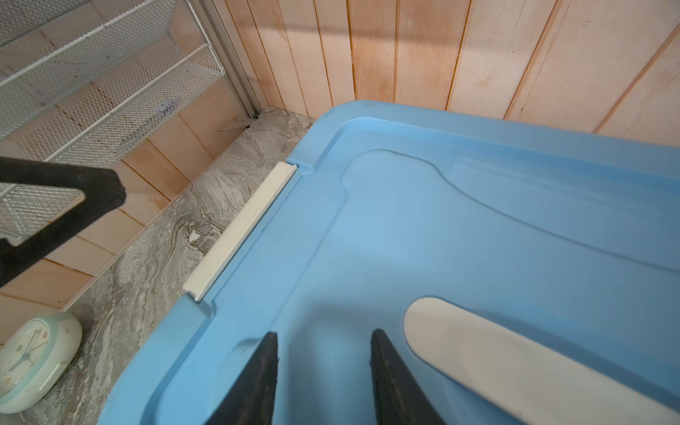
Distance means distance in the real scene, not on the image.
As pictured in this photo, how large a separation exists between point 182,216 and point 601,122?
559 millimetres

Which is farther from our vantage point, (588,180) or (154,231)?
(154,231)

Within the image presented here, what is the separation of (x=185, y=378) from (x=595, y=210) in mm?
195

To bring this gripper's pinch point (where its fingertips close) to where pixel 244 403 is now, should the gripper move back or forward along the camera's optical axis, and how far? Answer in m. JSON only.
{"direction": "back", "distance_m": 0.034}

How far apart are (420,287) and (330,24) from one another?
346 mm

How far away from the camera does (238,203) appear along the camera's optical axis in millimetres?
408

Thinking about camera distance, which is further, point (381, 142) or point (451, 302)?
point (381, 142)

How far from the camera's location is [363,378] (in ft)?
0.30

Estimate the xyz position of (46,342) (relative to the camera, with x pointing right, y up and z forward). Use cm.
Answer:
(-36.0, -16.4, 30.8)

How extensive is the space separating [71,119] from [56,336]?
0.929 ft

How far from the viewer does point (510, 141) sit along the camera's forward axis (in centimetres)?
12.6

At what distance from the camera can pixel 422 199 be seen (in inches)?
4.91

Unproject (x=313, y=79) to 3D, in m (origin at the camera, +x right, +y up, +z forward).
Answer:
(-0.017, 0.209, 0.410)

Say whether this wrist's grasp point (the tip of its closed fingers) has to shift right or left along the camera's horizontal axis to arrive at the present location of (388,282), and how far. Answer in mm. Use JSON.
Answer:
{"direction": "right", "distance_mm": 31}

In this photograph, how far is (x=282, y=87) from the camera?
475mm

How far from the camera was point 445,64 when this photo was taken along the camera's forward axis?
0.891ft

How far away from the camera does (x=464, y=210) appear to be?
11.6 cm

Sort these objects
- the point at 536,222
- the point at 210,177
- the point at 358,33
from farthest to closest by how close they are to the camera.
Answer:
the point at 210,177 → the point at 358,33 → the point at 536,222

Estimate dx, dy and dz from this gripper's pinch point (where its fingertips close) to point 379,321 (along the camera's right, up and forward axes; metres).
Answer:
(0.025, 0.006, 0.005)

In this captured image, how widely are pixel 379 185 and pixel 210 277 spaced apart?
0.343ft

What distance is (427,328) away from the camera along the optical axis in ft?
0.30

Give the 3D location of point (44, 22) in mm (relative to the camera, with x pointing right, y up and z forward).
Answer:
(-337, 212, 285)

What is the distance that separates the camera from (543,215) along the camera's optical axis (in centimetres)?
10.7

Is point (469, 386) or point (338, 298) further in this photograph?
point (338, 298)

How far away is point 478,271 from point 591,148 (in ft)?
0.27

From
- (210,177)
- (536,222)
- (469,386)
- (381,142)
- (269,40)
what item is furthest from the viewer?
(210,177)

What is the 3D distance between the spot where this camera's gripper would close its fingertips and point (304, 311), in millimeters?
17
